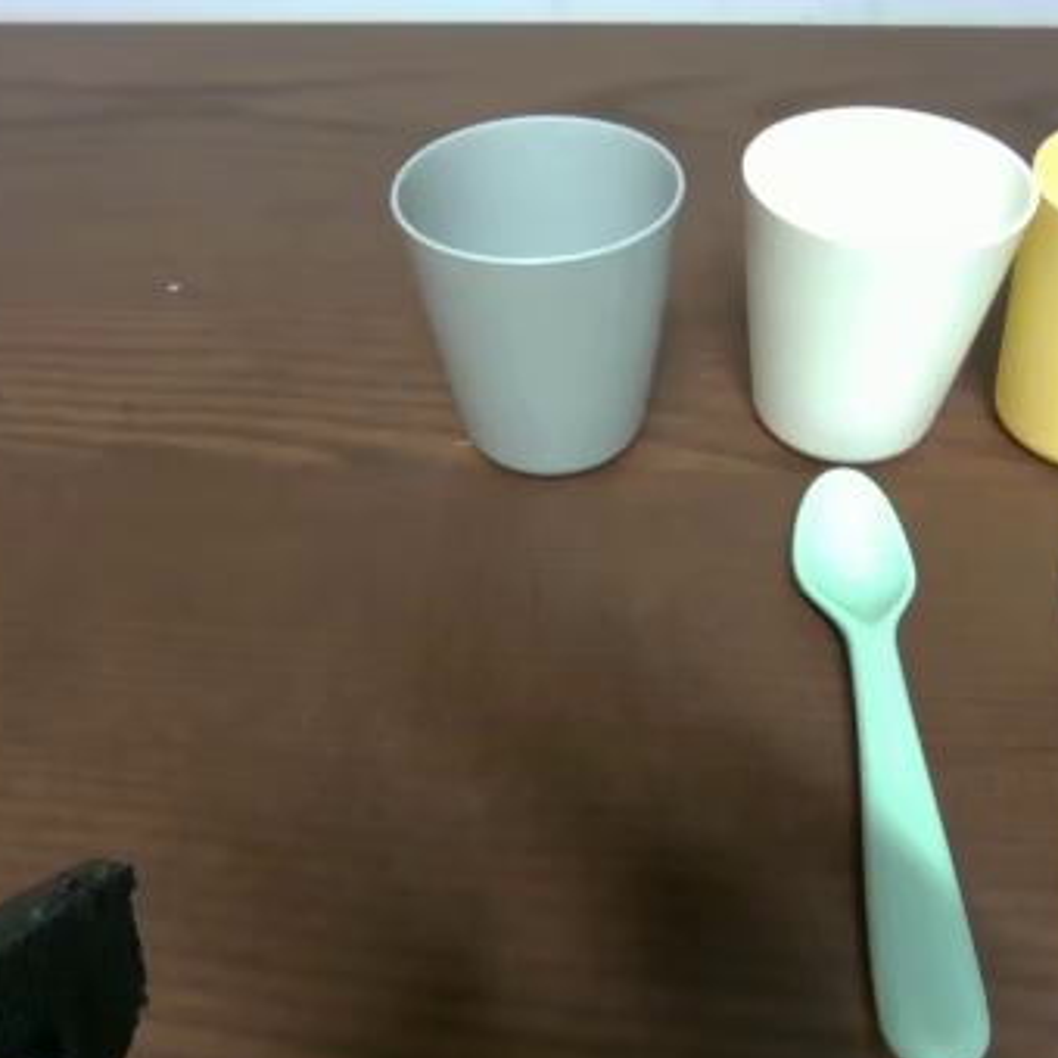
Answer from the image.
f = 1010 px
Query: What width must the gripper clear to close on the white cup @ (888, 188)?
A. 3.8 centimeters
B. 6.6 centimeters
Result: B
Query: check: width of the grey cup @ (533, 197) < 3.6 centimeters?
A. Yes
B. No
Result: B
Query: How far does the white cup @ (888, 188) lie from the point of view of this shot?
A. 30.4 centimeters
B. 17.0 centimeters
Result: A
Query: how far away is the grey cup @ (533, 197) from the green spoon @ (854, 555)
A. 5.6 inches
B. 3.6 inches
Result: A
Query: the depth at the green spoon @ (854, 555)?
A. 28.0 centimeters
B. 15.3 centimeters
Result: A
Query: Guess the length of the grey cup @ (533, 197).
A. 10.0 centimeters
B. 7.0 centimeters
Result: A
